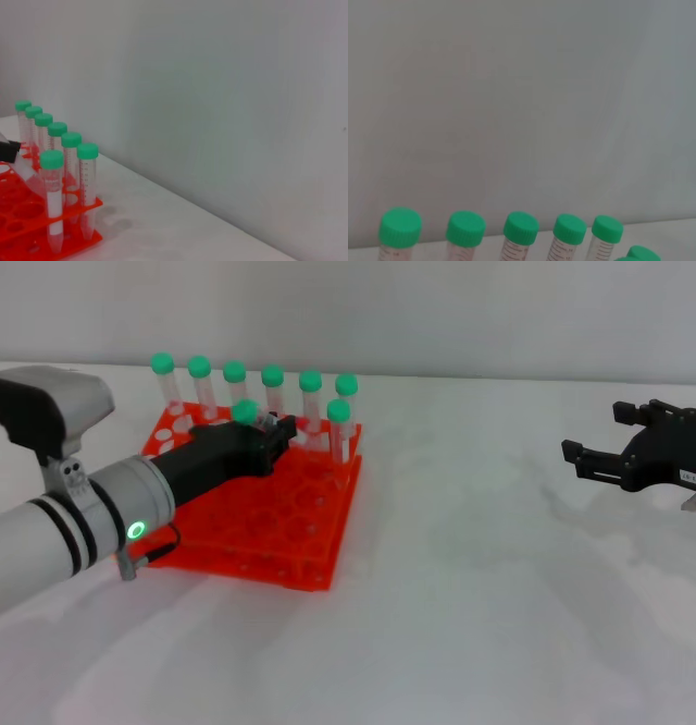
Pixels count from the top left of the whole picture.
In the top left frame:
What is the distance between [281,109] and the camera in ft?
1.207

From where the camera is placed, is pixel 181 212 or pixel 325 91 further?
pixel 181 212

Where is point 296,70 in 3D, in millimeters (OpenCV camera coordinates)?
(124, -64, 347)

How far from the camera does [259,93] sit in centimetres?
38.0

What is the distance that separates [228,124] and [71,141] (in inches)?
7.48

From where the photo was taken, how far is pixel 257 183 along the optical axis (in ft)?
1.356

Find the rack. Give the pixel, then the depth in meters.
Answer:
(82, 209), 0.355 meters

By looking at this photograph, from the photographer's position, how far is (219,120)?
0.424 meters

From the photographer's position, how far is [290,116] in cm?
36.3

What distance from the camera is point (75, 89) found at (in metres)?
0.615

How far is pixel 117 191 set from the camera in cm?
50.3

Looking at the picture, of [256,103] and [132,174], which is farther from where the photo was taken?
[132,174]

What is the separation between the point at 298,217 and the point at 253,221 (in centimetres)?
6.3

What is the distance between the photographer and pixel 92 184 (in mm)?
356

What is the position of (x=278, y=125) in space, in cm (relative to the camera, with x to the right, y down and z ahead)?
(11.4, -0.7, 37.4)

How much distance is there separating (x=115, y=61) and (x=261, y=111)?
25.8 centimetres

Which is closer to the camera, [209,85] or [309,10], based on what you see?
[309,10]

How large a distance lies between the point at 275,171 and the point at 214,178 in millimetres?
93
